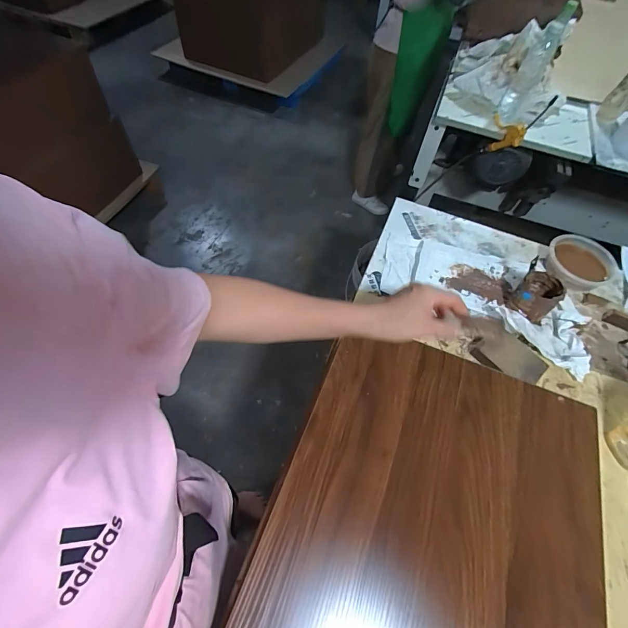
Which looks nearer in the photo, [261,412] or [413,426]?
[413,426]

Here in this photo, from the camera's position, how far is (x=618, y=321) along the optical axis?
0.653m

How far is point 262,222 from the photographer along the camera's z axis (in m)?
1.854

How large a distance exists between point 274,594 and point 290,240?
1568mm

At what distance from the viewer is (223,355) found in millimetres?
1476

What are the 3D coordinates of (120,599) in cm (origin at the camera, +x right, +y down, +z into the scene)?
(-11.3, 16.8, 20.4)

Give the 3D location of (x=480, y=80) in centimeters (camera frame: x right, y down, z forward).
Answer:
(50.5, -71.1, 105.7)

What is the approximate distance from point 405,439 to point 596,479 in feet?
0.756

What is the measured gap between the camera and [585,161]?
3.101ft

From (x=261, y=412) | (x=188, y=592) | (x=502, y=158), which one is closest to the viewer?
(x=188, y=592)

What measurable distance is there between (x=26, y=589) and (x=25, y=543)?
0.022 meters

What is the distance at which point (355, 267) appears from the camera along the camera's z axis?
1464 millimetres

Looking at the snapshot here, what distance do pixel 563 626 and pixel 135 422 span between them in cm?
45.2

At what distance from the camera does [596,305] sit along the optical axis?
0.665 m

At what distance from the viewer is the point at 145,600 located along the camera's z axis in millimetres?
222

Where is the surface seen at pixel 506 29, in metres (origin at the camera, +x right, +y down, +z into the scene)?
(0.701, -1.035, 1.264)

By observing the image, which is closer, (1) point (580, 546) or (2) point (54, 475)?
(2) point (54, 475)

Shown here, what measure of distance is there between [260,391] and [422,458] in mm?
1071

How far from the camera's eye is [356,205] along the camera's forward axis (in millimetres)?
2033

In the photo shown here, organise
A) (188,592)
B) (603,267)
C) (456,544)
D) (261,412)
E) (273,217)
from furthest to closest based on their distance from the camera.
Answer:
1. (273,217)
2. (261,412)
3. (603,267)
4. (456,544)
5. (188,592)

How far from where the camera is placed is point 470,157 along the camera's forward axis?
1.136 meters

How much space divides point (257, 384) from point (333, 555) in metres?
1.096

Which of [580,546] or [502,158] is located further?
[502,158]
